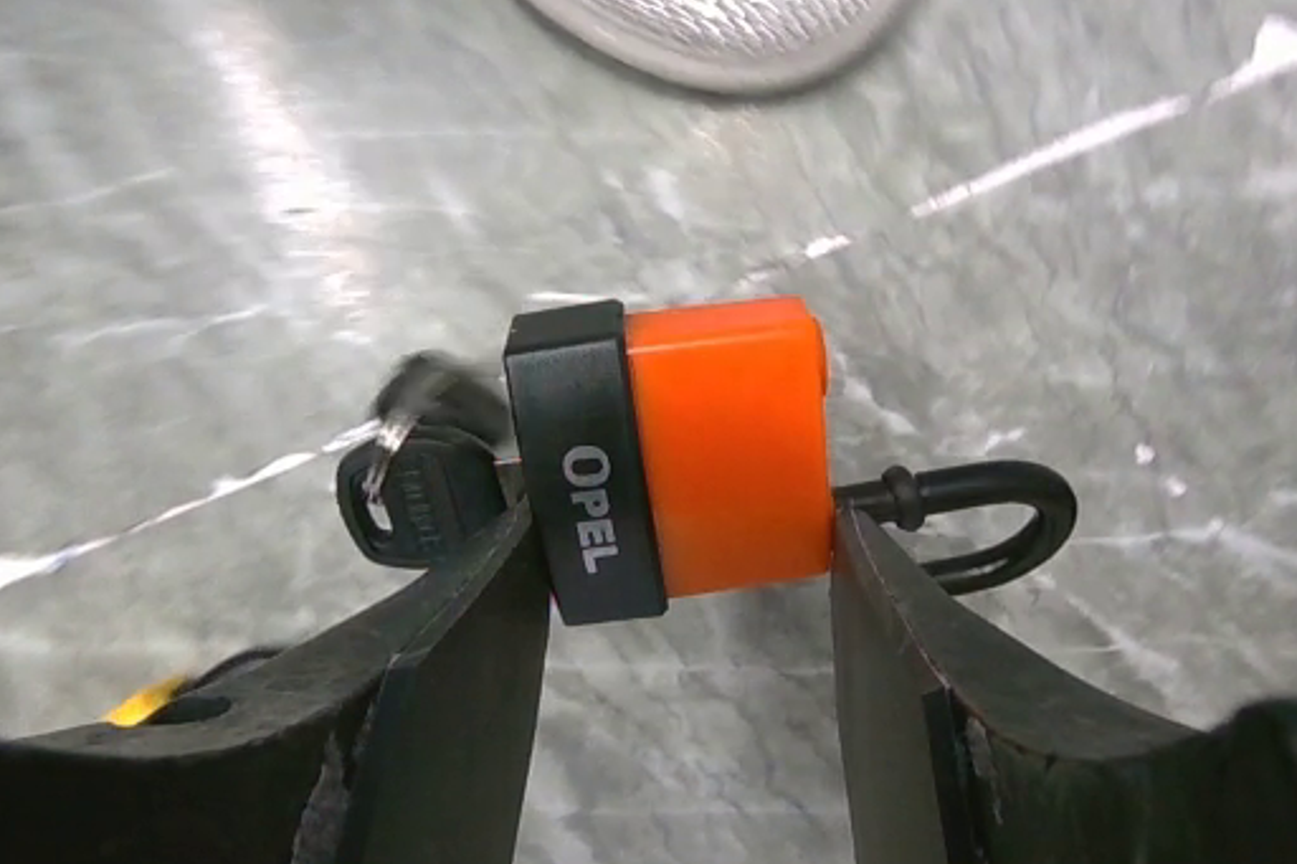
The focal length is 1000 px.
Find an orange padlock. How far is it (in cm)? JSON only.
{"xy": [718, 442], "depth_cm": 13.1}
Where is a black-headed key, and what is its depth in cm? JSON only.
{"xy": [414, 497], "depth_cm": 14.2}
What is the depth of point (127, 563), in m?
0.218
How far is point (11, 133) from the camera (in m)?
0.205
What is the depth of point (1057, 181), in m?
0.212
